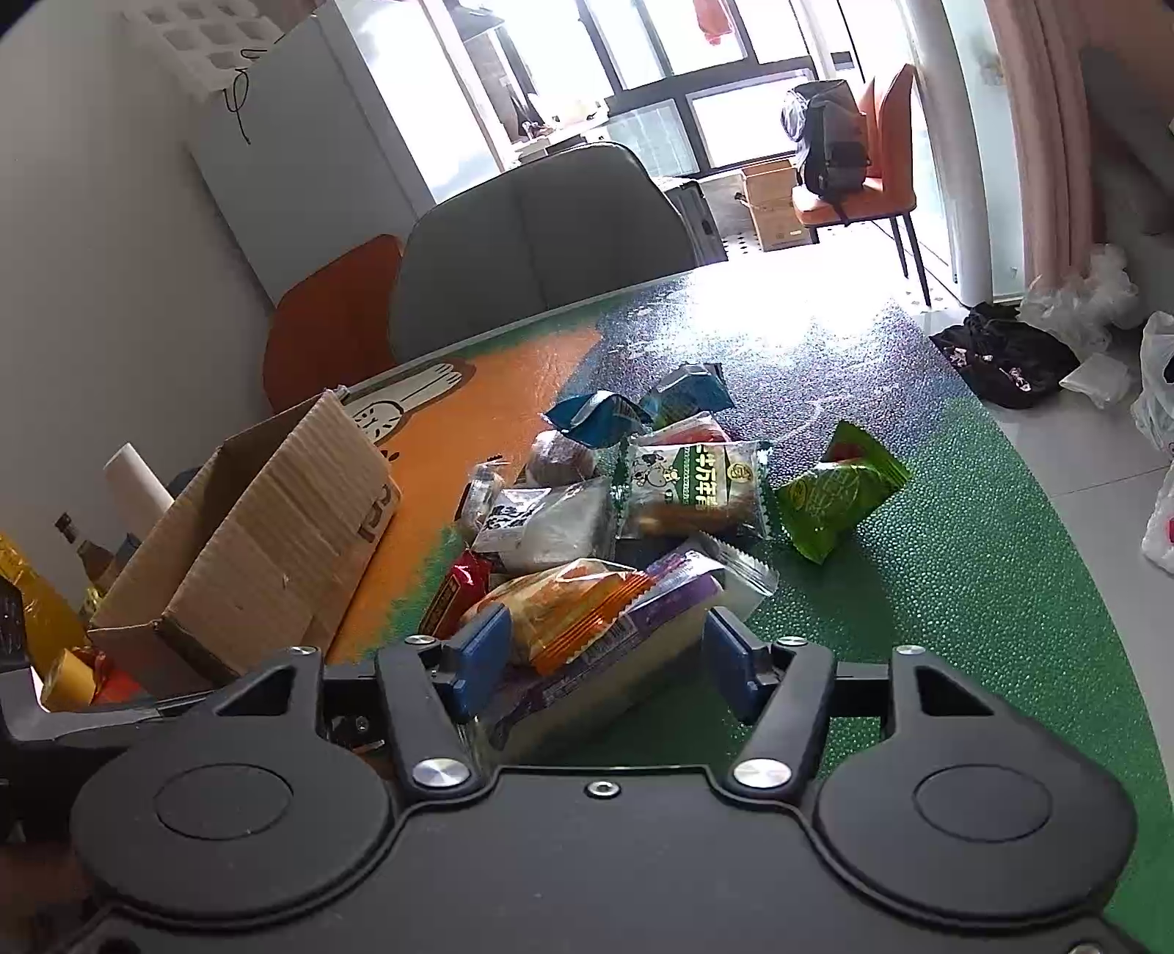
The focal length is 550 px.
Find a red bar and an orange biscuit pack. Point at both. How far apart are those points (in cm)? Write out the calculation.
Red bar: at (456, 595), depth: about 24.0 cm
Orange biscuit pack: at (566, 610), depth: about 17.5 cm
Gap in the image plane: about 5.6 cm
Depth gap = 24.0 - 17.5 = 6.5 cm
Distance = sqrt(gap in the image plane^2 + depth gap^2) = sqrt(5.6^2 + 6.5^2) = 8.6 cm
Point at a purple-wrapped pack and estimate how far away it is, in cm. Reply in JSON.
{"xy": [624, 661], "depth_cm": 18.8}
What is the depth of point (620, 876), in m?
0.04
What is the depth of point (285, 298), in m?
1.01
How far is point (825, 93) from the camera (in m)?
1.33
